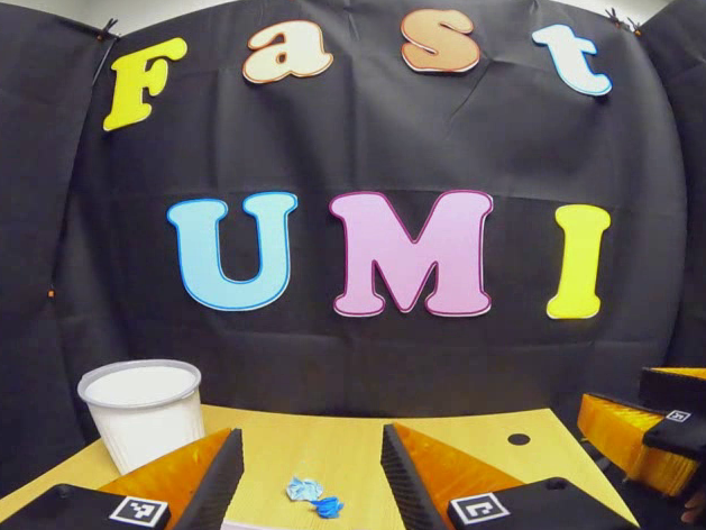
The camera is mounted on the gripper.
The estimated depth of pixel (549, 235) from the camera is 65.5 cm.
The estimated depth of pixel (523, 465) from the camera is 50.9 cm.
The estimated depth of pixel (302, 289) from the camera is 68.4 cm.
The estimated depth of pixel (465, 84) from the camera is 62.1 cm.
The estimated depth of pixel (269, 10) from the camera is 61.1 cm.
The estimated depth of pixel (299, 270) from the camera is 68.0 cm.
